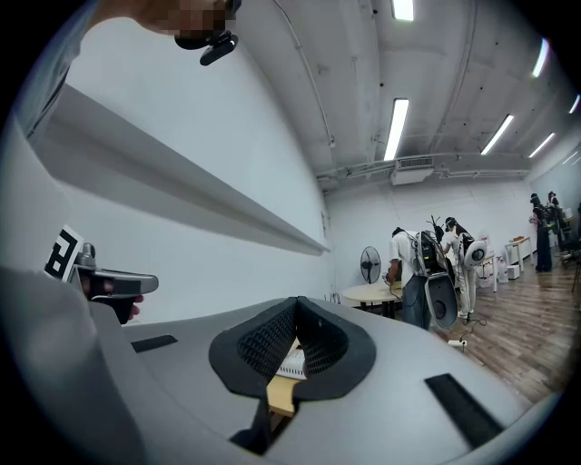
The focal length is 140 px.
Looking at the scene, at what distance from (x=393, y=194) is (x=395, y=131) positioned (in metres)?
1.987

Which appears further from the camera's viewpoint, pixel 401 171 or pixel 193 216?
pixel 401 171

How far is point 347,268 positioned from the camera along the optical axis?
3.142 m

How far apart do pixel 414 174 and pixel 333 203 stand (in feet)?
6.997

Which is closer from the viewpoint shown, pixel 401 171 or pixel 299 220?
pixel 299 220

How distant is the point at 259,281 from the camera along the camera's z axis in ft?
2.703

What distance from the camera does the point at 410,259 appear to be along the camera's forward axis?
103.7 centimetres

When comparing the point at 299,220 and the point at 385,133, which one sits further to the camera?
the point at 385,133

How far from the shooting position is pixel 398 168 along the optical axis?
2.367 meters

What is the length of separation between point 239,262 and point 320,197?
8.619 feet

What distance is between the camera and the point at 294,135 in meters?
1.730

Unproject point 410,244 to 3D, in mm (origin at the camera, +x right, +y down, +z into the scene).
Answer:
(1106, 138, 1074)

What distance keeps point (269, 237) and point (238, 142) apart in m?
0.666

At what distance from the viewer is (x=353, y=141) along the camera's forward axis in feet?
7.057

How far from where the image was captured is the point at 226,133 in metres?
0.497

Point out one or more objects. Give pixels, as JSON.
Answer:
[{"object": "stove", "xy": [292, 363]}]

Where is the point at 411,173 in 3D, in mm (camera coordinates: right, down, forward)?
(2635, -1268, 2403)

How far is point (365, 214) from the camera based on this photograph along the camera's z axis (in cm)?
324.2
